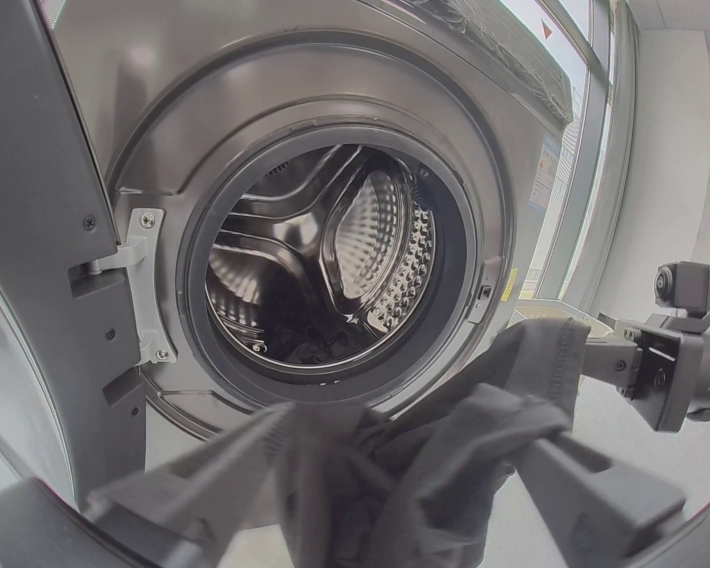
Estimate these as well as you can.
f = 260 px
The estimated depth of the spot at (561, 77) from the camera is 24.5 cm.
The estimated depth of the spot at (546, 115) from the camera is 25.3 cm.
The estimated depth of the spot at (242, 298) from the camera is 50.3 cm.
The estimated depth of the spot at (488, 241) from the camera is 30.7 cm.
The estimated depth of the spot at (577, 263) from the camera is 151.8 cm.
The estimated depth of the spot at (546, 179) from the camera is 30.3 cm.
